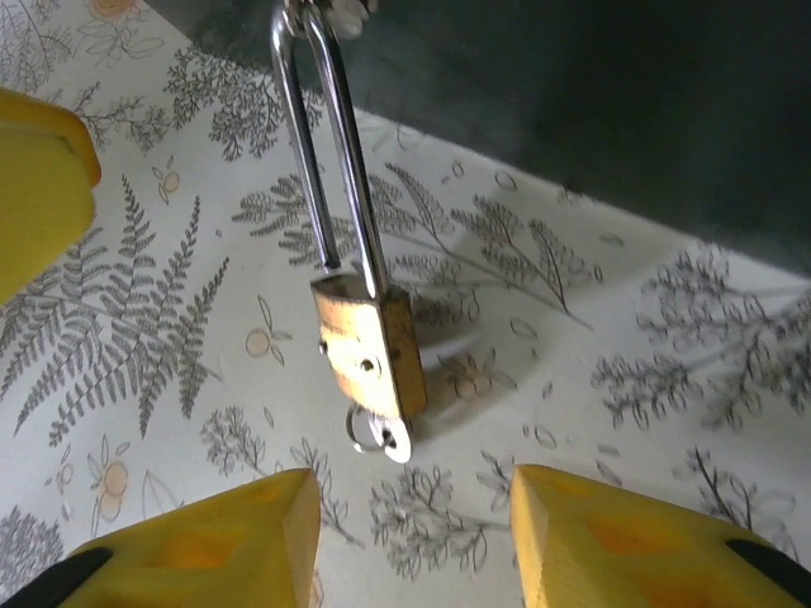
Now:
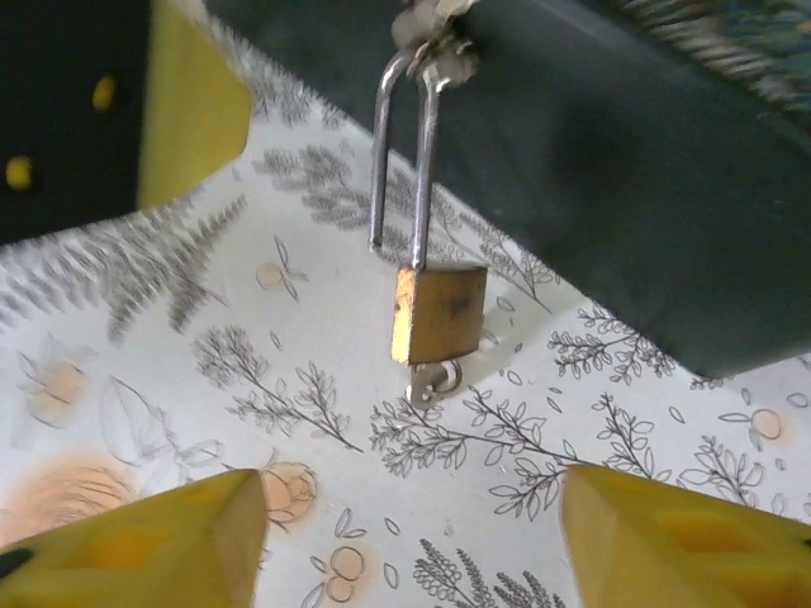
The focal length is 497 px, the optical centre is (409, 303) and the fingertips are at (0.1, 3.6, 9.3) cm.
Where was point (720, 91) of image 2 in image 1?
out of view
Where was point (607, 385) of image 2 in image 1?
[698, 436]
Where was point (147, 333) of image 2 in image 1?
[166, 423]
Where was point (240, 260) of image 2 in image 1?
[230, 329]
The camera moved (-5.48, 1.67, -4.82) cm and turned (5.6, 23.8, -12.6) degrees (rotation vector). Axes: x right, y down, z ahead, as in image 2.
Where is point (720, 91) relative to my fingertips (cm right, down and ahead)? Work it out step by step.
Same point in image 1: out of view, so can't triangulate
Depth ≈ 8.6 cm
Right of the camera = (x - centre x) · depth / focal length = (720 - 409) · 8.6 / 497 = 5.4 cm
Down from the camera = (y - centre y) · depth / focal length = (91 - 303) · 8.6 / 497 = -3.7 cm
From the fingertips = (right, down, depth) - fingertips = (5.4, -3.7, 8.6) - (0.1, 3.6, 9.3) = (5.3, -7.3, -0.7) cm
If I closed now, would that point be between the fingertips? no
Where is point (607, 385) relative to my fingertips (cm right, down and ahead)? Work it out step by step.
Same point in image 1: (698, 436)
Lens distortion: small
Corrected for the turn = (698, 436) rotated by (-5.6, -23.8, 12.6) degrees = (435, 504)
Parallax in x = 435 - 607 = -172 px
Pixels from centre = 435 - 409 = 26 px
Depth = (focal length · move right - pixels from centre · move ahead) / parallax = (497 · (-5.48) - 26 · (-4.82)) / (-172) = (-2723.56 - (-125.32)) / (-172) = -2598.24 / (-172) = 15.1 cm
Right of the camera = (x - centre x) · depth / focal length = (607 - 409) · 15.1 / 497 = 6.0 cm
Down from the camera = (y - centre y) · depth / focal length = (385 - 303) · 15.1 / 497 = 2.5 cm
From the fingertips = (right, down, depth) - fingertips = (6.0, 2.5, 15.1) - (0.1, 3.6, 9.3) = (5.9, -1.1, 5.8) cm
If I closed now, would that point be between the fingertips? no
